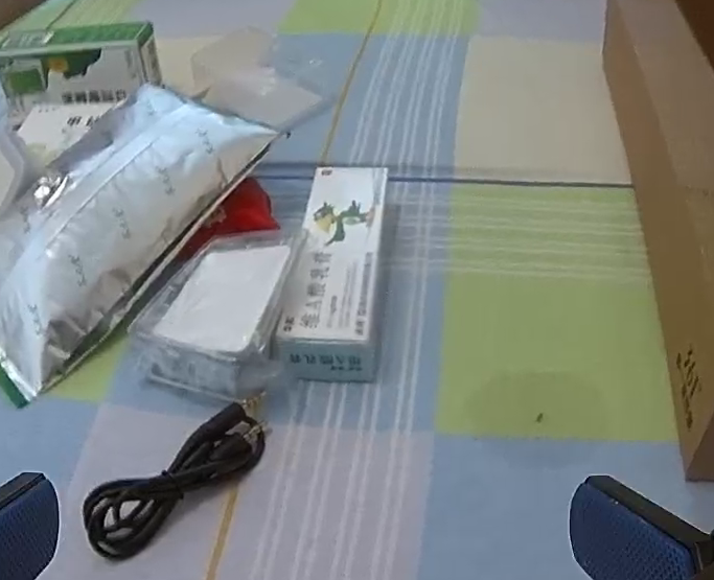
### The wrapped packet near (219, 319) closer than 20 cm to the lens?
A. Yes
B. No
B

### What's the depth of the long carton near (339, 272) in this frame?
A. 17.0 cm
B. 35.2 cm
B

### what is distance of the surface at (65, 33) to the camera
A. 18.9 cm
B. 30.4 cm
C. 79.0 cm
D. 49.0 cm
D

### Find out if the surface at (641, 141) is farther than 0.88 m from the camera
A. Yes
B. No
B

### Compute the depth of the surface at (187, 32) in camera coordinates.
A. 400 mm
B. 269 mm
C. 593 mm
C

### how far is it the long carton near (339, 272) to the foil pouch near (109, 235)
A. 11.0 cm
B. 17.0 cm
A

